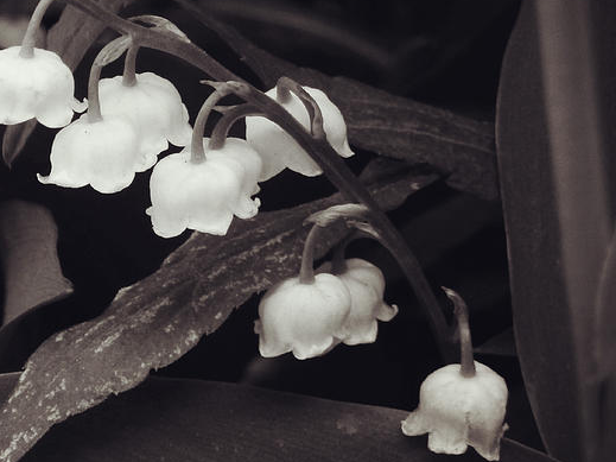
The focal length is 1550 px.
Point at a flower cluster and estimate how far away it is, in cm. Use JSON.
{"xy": [202, 184], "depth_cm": 10.2}
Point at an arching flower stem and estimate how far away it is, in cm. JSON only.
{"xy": [264, 108], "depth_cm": 10.1}
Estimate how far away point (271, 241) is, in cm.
11.4
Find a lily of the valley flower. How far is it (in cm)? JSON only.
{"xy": [461, 402], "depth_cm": 10.2}
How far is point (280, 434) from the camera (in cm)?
10.8
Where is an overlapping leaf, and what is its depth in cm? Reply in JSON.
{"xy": [146, 329], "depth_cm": 10.7}
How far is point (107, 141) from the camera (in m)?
0.10
